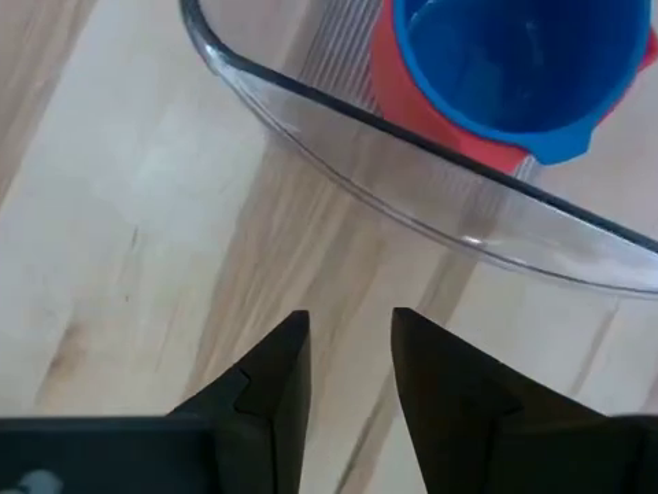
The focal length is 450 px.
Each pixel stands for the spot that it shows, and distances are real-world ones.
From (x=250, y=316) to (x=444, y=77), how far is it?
0.424 feet

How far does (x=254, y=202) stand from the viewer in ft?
0.616

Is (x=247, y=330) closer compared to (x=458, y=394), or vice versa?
(x=458, y=394)

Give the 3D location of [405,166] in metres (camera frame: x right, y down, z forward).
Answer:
(0.032, -0.034, 0.192)

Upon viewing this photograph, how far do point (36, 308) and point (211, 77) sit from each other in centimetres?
12.0

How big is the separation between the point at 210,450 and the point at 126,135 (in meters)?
0.175

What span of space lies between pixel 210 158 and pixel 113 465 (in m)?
0.163

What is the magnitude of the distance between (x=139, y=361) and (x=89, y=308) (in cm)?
3.0

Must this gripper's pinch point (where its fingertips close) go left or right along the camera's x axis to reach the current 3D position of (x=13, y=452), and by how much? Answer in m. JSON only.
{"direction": "left", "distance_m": 0.031}

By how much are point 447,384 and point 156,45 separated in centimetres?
17.7

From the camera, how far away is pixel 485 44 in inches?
7.41

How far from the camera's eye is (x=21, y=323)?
17.6 centimetres

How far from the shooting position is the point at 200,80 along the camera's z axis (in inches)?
7.24

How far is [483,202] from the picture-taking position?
198 millimetres

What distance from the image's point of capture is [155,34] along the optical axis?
181 millimetres

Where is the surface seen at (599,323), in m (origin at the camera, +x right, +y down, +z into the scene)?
(0.125, 0.035, 0.209)

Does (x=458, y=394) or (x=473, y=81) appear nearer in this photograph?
(x=458, y=394)

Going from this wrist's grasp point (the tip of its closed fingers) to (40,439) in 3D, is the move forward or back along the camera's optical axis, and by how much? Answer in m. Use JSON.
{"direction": "back", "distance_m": 0.076}

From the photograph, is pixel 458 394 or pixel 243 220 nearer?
pixel 458 394

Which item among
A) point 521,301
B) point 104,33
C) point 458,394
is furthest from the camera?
point 521,301

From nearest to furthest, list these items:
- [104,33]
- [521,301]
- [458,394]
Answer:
[458,394]
[104,33]
[521,301]

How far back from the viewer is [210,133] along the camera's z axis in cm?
18.5

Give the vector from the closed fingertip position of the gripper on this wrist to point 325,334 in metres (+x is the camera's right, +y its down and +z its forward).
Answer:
(-0.007, 0.018, 0.083)

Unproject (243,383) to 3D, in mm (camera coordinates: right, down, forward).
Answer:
(-13, 21, 67)

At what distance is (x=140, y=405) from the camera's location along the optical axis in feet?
0.601

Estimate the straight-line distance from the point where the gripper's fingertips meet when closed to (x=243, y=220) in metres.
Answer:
0.094

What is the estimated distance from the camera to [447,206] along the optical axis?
19.7 centimetres
